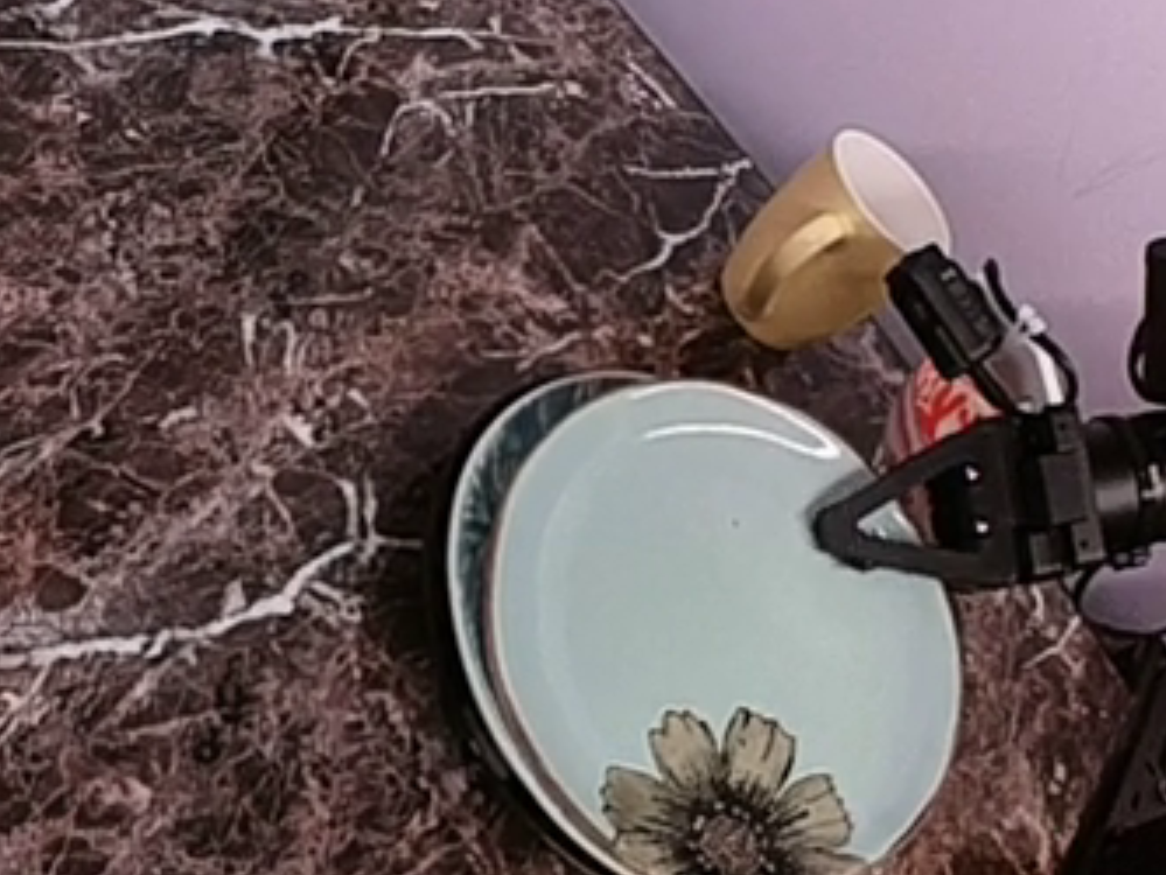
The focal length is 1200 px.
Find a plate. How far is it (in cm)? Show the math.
Pixel: (726, 698)
Edge pixels: (570, 416), (857, 872)
Size in the image = √((857 − 570)² + (872 − 416)²) = 539 px
Physical size ≈ 19.9 cm
Distance from the camera = focal length × physical size / size in the image = 1200 × 19.9 / 539 = 44.3 cm
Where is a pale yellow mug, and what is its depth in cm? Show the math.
Pixel: (814, 257)
Edge pixels: (779, 193), (880, 304)
Size in the image = √((880 − 779)² + (304 − 193)²) = 150 px
Physical size ≈ 7.3 cm
Distance from the camera = focal length × physical size / size in the image = 1200 × 7.3 / 150 = 58.4 cm
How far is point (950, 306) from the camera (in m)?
0.466
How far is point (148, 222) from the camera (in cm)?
44.1
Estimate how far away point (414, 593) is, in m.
0.424
